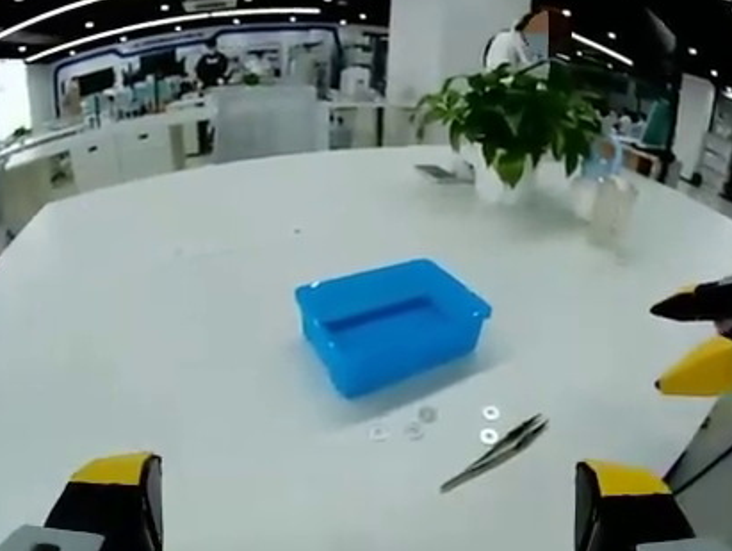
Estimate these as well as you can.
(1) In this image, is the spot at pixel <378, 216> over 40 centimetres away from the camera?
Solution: Yes.
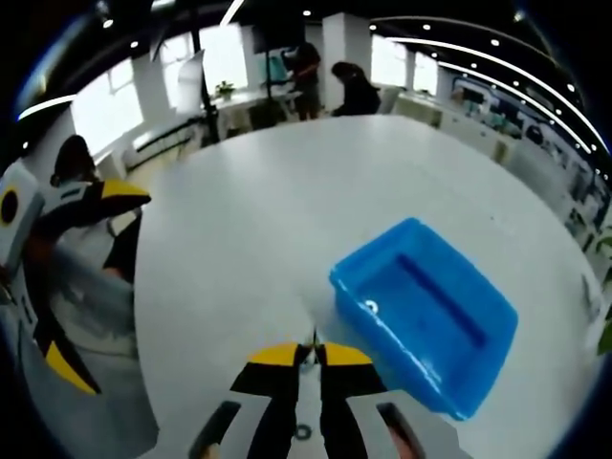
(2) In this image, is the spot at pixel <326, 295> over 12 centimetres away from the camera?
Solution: Yes.
